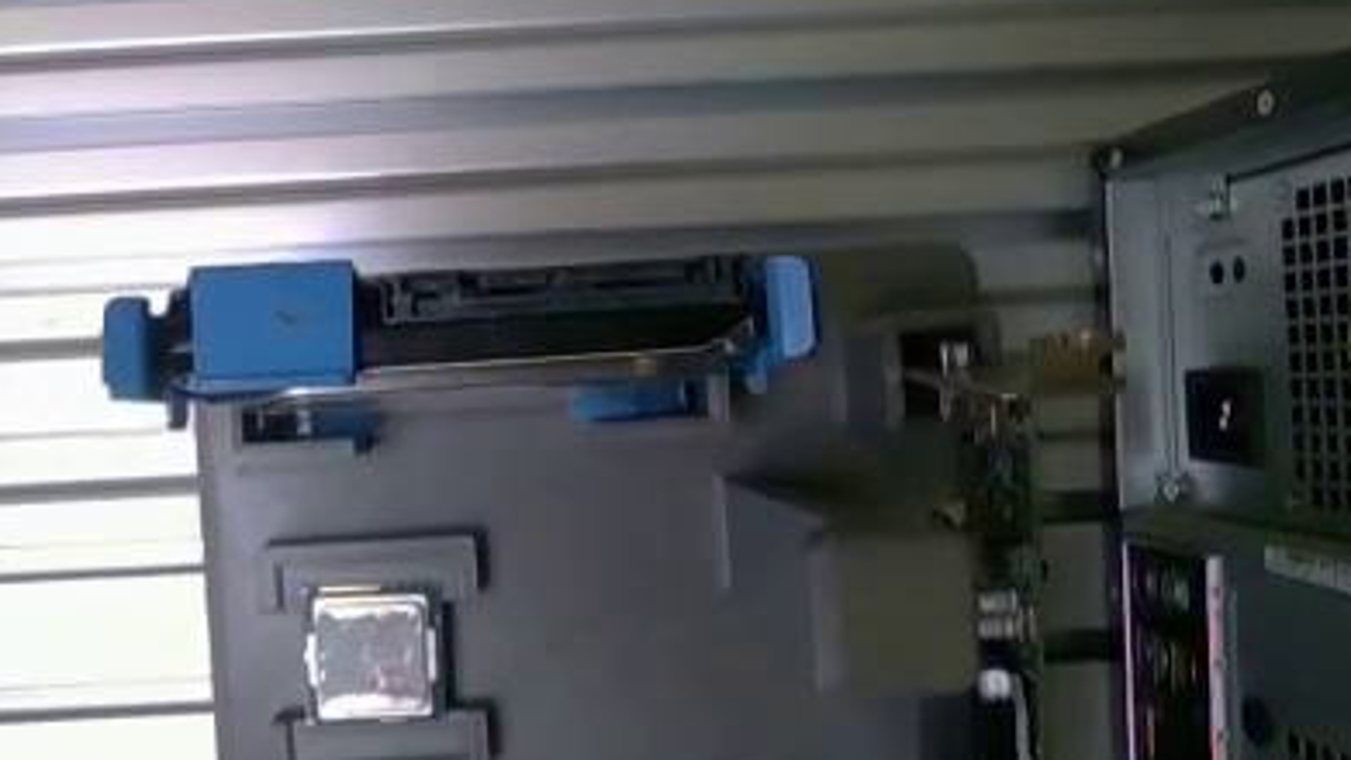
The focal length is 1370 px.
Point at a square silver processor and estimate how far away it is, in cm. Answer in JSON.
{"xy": [371, 637], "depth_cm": 36.0}
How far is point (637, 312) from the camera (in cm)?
22.5
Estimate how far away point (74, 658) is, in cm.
37.9
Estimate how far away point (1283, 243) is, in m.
0.316
